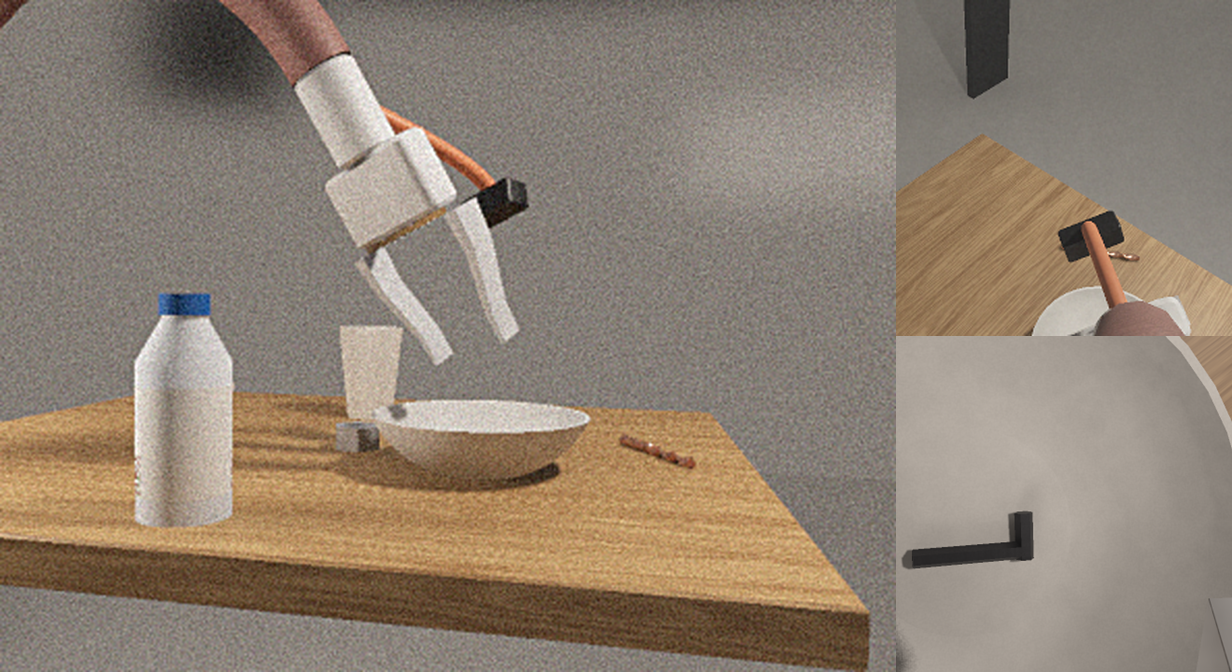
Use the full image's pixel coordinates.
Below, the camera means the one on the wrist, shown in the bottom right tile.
Tell me how far into the scene the hex key at [982, 550] sits, measured from the camera. In millimetres, please. A rough figure will do. Say it as you would aloud.
=> One hundred ninety-two millimetres.
Is the gripper to the left of the hex key at [982, 550] in the image? Answer yes or no.
=> No.
